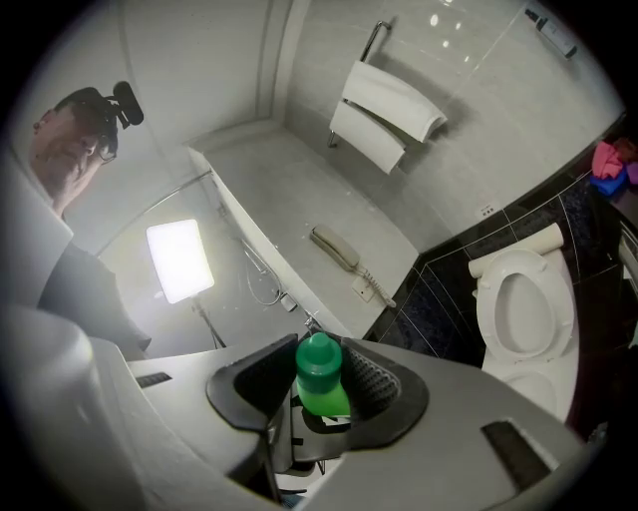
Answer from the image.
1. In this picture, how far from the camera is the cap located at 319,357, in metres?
0.077 metres
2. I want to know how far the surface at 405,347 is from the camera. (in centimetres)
54.1 centimetres
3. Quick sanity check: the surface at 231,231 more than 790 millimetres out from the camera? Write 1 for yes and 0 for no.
1
